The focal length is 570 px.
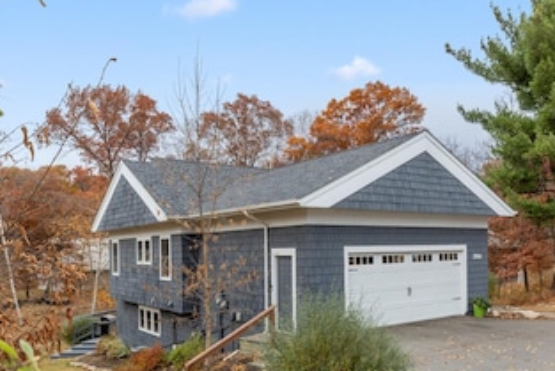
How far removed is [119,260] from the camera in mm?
20753

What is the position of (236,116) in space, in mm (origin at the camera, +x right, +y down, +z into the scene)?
(-2286, -4042, 35594)

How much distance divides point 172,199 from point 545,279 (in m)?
17.2

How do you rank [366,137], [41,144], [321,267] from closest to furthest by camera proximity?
[41,144] → [321,267] → [366,137]

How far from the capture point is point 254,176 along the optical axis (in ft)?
57.9

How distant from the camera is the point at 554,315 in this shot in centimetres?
1336

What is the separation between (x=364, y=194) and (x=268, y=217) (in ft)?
7.58

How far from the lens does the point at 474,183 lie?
14730 mm

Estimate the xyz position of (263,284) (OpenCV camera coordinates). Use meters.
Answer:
(-0.31, 2.37, 13.47)

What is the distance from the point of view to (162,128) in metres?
36.9

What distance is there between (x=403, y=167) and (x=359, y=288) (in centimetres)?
313

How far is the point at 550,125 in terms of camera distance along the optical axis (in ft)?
52.0

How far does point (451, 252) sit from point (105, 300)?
21092mm

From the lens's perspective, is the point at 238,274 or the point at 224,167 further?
the point at 224,167

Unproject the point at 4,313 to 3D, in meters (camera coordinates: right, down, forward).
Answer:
(-1.48, 0.72, 3.33)

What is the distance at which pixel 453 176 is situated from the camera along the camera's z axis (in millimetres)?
14415

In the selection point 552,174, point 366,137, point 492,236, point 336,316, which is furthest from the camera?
point 366,137

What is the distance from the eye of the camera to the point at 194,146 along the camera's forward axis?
1400 cm

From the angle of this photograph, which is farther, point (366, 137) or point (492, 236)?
point (366, 137)

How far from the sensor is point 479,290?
582 inches

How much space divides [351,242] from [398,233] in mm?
1490

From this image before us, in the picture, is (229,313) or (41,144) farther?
(229,313)

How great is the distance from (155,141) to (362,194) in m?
26.4
